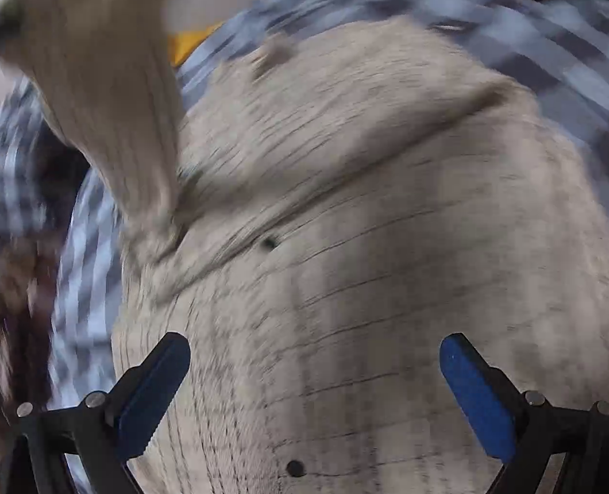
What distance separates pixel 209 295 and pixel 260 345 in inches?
3.04

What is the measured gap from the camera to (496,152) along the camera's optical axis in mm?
182

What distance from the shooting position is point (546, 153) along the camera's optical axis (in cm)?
15.8

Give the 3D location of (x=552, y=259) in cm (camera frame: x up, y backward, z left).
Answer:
(-0.8, -13.6, -15.3)

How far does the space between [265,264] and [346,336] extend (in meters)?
0.093

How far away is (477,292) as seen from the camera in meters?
0.157

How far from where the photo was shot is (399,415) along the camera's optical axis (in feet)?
0.496

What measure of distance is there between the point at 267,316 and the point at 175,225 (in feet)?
0.565

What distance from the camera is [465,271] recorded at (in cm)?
16.6

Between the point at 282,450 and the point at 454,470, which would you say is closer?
the point at 454,470

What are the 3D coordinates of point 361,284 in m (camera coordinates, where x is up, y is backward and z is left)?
(-0.025, -0.196, -0.038)

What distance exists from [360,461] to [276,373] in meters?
0.087

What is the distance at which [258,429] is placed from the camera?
19.4cm

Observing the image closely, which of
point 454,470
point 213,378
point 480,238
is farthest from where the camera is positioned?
point 213,378

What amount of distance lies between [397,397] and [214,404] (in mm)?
152

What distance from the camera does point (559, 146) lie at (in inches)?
5.97

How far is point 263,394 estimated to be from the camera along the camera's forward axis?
0.200 meters

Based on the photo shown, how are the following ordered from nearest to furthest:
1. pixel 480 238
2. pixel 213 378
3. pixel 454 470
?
1. pixel 454 470
2. pixel 480 238
3. pixel 213 378

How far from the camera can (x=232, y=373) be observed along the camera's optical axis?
0.220 metres

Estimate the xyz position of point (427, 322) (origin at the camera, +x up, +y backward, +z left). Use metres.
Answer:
(-0.046, -0.166, -0.074)

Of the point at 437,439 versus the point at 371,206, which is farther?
the point at 371,206

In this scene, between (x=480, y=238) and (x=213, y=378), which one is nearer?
(x=480, y=238)

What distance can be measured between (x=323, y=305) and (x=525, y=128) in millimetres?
210
